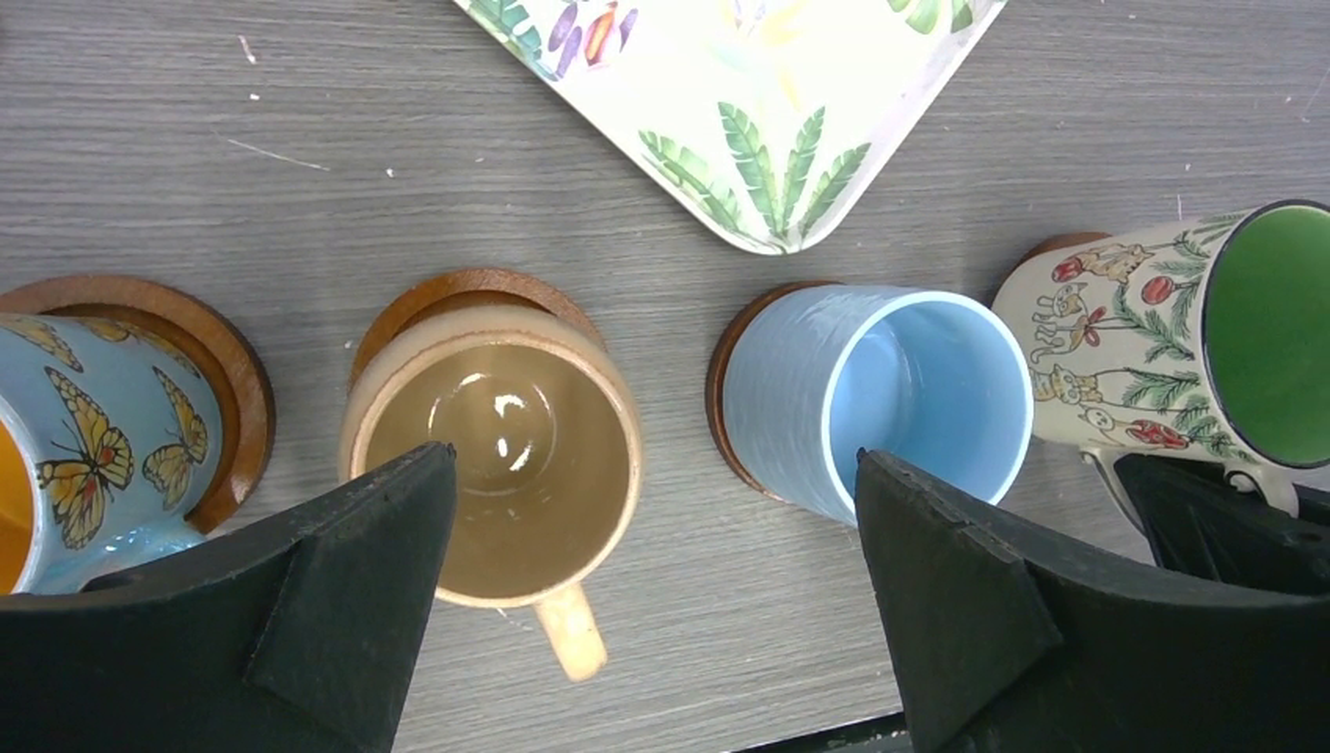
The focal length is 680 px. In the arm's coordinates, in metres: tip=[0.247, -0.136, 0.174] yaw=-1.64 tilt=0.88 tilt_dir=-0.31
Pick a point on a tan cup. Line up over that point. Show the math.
Tan cup: pixel (486, 375)
Spot straight below the gripper: (581, 424)
Offset right in the image ≈ -0.031 m
Offset up in the image ≈ 0.017 m
Image right, in the arm's axes = (cos(yaw), sin(yaw)) = (cos(-1.64), sin(-1.64)) = (-0.069, -0.998)
Image up, in the arm's axes = (-sin(yaw), cos(yaw)) = (0.998, -0.069)
Move = offset right × image right + offset up × image up = -0.031 × (-0.069, -0.998) + 0.017 × (0.998, -0.069) = (0.019, 0.030) m
Target = tip + move = (0.247, -0.136) + (0.019, 0.030) = (0.266, -0.106) m
Length of the move = √(0.019² + 0.030²) = 0.036 m
Lined up to begin with (within 0.02 m)? 0.036 ≥ 0.02, so no
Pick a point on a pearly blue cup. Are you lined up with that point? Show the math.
Pearly blue cup: pixel (871, 367)
Spot straight below the gripper: (581, 424)
Offset right in the image ≈ 0.149 m
Offset up in the image ≈ 0.020 m
Image right, in the arm's axes = (cos(yaw), sin(yaw)) = (cos(-1.64), sin(-1.64)) = (-0.069, -0.998)
Image up, in the arm's axes = (-sin(yaw), cos(yaw)) = (0.998, -0.069)
Move = offset right × image right + offset up × image up = 0.149 × (-0.069, -0.998) + 0.020 × (0.998, -0.069) = (0.010, -0.150) m
Target = tip + move = (0.247, -0.136) + (0.010, -0.150) = (0.257, -0.286) m
Length of the move = √(0.010² + (-0.150)²) = 0.150 m
Lined up (within 0.02 m)? 0.150 ≥ 0.02, so no
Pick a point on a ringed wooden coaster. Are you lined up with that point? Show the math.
Ringed wooden coaster: pixel (113, 297)
Spot straight below the gripper: (581, 424)
Offset right in the image ≈ -0.165 m
Offset up in the image ≈ 0.047 m
Image right, in the arm's axes = (cos(yaw), sin(yaw)) = (cos(-1.64), sin(-1.64)) = (-0.069, -0.998)
Image up, in the arm's axes = (-sin(yaw), cos(yaw)) = (0.998, -0.069)
Move = offset right × image right + offset up × image up = -0.165 × (-0.069, -0.998) + 0.047 × (0.998, -0.069) = (0.058, 0.161) m
Target = tip + move = (0.247, -0.136) + (0.058, 0.161) = (0.305, 0.025) m
Length of the move = √(0.058² + 0.161²) = 0.171 m
Lined up (within 0.02 m)? 0.171 ≥ 0.02, so no
